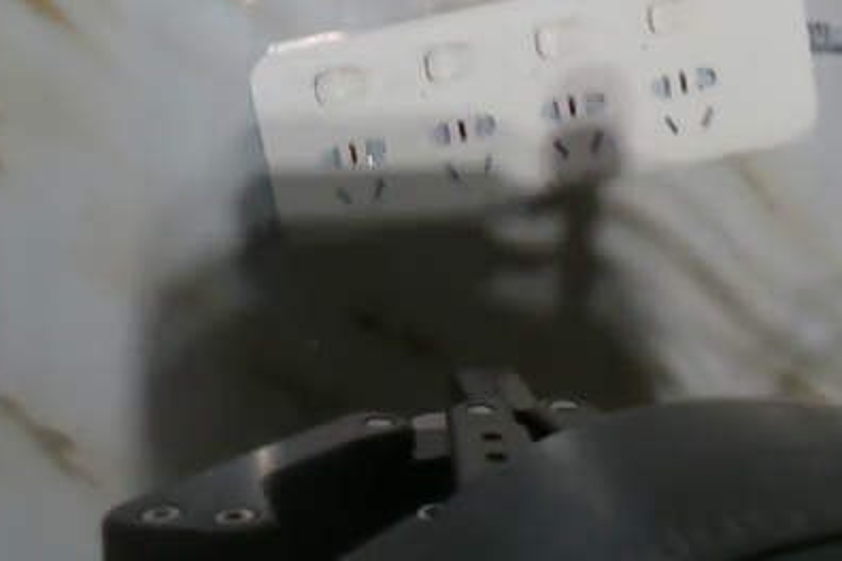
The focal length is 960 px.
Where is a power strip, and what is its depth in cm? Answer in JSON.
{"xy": [634, 73], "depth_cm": 35.9}
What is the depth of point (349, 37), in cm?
35.7
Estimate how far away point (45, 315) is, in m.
0.391
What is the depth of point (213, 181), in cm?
38.7
